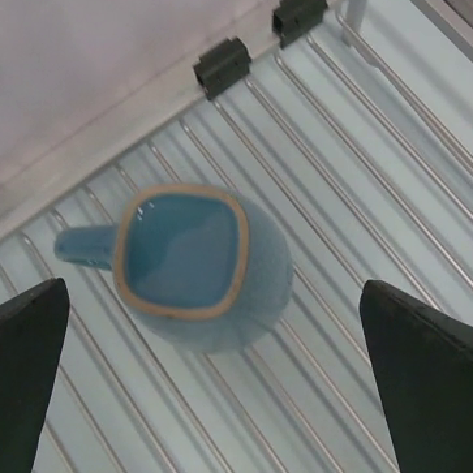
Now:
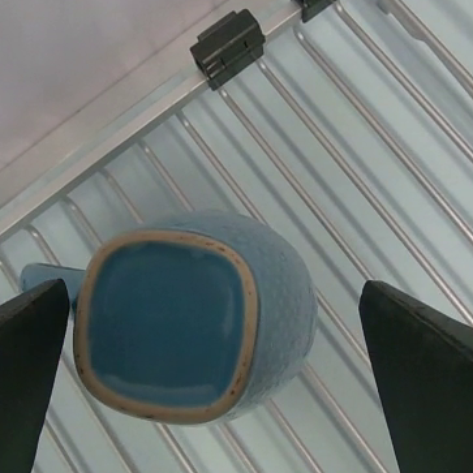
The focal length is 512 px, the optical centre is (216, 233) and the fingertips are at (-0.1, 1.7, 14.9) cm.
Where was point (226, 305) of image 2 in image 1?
[228, 236]
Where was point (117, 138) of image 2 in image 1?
[130, 138]
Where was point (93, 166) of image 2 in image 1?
[110, 160]
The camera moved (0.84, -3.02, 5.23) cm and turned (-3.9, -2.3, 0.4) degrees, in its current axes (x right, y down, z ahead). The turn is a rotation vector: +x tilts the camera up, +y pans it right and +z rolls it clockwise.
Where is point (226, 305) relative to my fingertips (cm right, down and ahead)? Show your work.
Match in image 1: (228, 236)
Lens distortion: small
Corrected for the turn = (228, 236) rotated by (3.9, 2.3, -0.4) degrees = (249, 201)
Parallax in y = 201 - 305 = -104 px
Pixels from centre = 201 - 233 = -32 px
Depth = (focal length * move down - pixels from centre * move ahead) / parallax = (512 * (-3.02) - (-32) * 5.23) / (-104) = (-1546.24 - (-167.36)) / (-104) = -1378.88 / (-104) = 13.3 cm
Right of the camera = (x - centre x) * depth / focal length = (226 - 216) * 13.3 / 512 = 0.3 cm
Down from the camera = (y - centre y) * depth / focal length = (305 - 233) * 13.3 / 512 = 1.9 cm
Offset = (right, down, depth) - fingertips = (0.3, 1.9, 13.3) - (-0.1, 1.7, 14.9) = (0.4, 0.2, -1.6) cm
Is that point where the fingertips would close? maybe
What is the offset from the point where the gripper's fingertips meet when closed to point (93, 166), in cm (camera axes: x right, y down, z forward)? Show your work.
Match in image 1: (110, 160)
Lens distortion: small
Corrected for the turn = (110, 160) rotated by (3.9, 2.3, -0.4) degrees = (130, 125)
Parallax in y = 125 - 166 = -41 px
Pixels from centre = 125 - 233 = -108 px
Depth = (focal length * move down - pixels from centre * move ahead) / parallax = (512 * (-3.02) - (-108) * 5.23) / (-41) = (-1546.24 - (-564.84)) / (-41) = -981.4 / (-41) = 23.9 cm
Right of the camera = (x - centre x) * depth / focal length = (93 - 216) * 23.9 / 512 = -5.7 cm
Down from the camera = (y - centre y) * depth / focal length = (166 - 233) * 23.9 / 512 = -3.1 cm
Offset = (right, down, depth) - fingertips = (-5.7, -3.1, 23.9) - (-0.1, 1.7, 14.9) = (-5.6, -4.8, 9.0) cm
Is that point where the fingertips would close? no
